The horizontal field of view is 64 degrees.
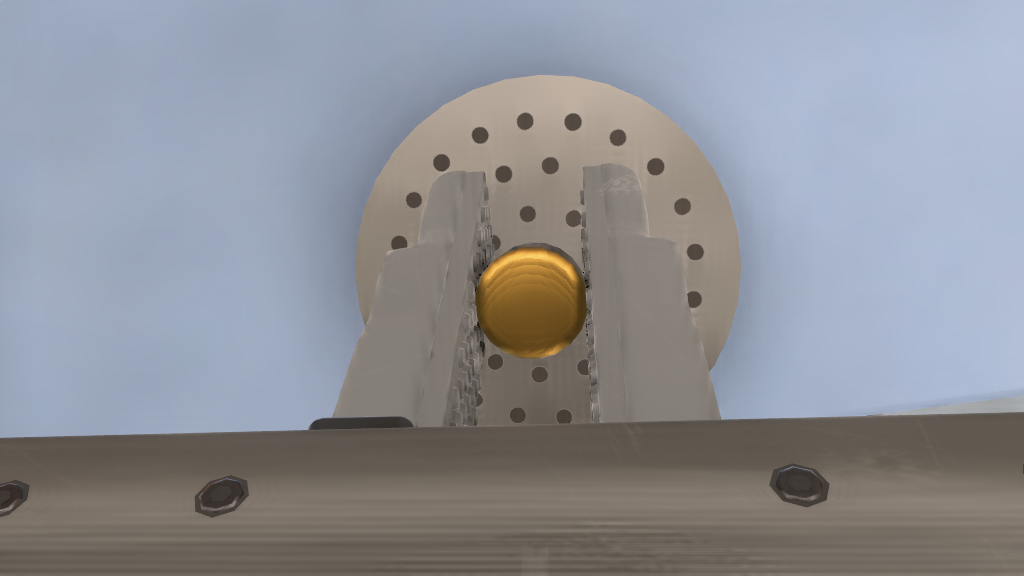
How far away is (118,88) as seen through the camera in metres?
0.230

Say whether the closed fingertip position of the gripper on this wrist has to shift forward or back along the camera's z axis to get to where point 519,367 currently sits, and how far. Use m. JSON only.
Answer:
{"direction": "forward", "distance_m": 0.038}

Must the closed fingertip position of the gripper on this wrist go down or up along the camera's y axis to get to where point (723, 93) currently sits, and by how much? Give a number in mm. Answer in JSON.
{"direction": "up", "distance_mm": 37}

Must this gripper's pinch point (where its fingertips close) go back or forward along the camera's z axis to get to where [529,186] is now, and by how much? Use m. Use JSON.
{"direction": "forward", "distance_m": 0.034}

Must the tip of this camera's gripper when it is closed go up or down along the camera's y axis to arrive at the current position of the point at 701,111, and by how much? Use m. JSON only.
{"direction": "up", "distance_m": 0.032}

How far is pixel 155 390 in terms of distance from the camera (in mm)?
238

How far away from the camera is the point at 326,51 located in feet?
0.738

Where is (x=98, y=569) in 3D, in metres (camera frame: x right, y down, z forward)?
(-0.034, 0.023, 0.068)

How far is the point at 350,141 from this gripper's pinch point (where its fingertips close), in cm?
8.5

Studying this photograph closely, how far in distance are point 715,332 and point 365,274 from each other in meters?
0.086

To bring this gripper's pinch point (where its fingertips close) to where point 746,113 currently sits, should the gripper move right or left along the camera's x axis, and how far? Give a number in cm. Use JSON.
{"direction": "right", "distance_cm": 5.7}

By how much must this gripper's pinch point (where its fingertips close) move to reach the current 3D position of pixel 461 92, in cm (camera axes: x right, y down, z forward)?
(-1.9, -3.8, 6.0)

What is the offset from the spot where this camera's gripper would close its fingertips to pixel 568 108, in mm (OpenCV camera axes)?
(9, -28, 32)

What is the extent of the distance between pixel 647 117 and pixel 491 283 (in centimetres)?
8.4

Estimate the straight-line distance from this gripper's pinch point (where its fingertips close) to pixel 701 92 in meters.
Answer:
0.081

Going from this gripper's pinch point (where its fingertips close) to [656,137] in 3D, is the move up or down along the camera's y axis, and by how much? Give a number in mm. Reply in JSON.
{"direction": "up", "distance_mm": 21}

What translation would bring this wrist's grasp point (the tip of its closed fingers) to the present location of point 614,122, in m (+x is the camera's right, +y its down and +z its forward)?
(0.019, -0.024, 0.031)

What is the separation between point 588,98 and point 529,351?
86mm

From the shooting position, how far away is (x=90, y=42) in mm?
229

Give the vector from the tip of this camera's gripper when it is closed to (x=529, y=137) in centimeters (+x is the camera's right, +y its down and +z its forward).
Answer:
(-0.1, -2.1, 3.3)
